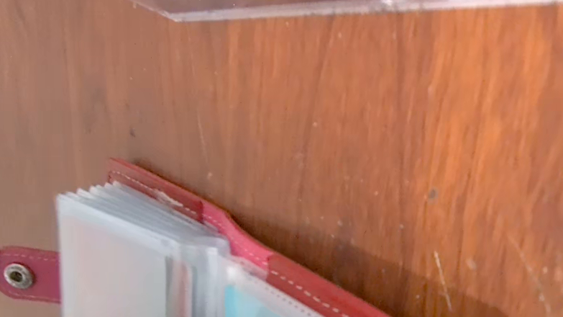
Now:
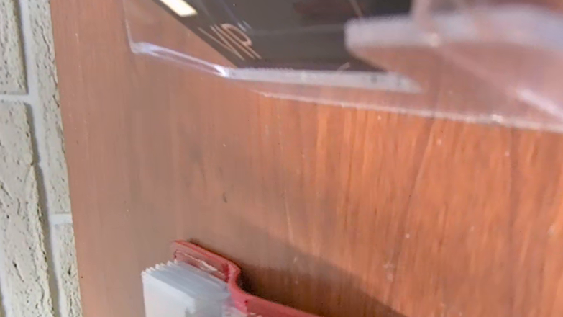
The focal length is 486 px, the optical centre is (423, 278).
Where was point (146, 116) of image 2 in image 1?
[36, 65]
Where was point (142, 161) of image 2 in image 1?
[31, 115]
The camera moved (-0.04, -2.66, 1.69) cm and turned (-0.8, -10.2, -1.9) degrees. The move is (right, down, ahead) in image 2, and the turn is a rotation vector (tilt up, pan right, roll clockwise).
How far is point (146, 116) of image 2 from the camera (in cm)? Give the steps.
Match in image 1: (36, 65)
Lens distortion: small, but non-square pixels can throw off triangulation
Depth by eye ≈ 22.1 cm
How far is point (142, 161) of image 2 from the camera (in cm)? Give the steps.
Match in image 1: (31, 115)
Lens distortion: small, but non-square pixels can throw off triangulation
Depth by eye ≈ 23.7 cm
